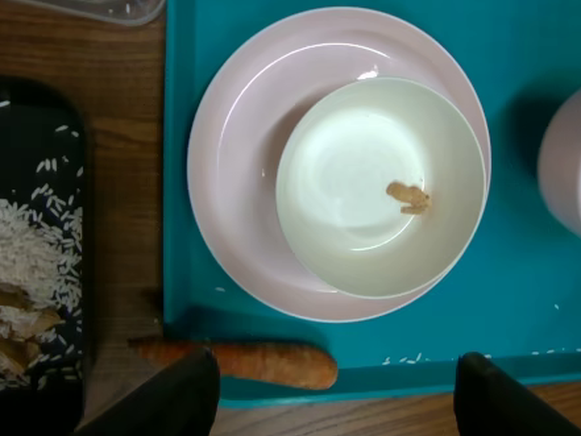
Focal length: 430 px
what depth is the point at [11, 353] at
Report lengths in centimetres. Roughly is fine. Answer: 25 cm, roughly.
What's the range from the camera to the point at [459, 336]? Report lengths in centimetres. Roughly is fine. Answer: Its depth is about 30 cm.
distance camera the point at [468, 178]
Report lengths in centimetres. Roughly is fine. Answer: 24 cm, roughly.
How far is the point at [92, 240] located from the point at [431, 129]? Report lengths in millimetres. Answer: Somewhere around 209 mm.
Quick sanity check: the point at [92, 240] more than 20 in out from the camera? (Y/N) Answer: N
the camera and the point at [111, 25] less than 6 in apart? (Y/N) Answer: N
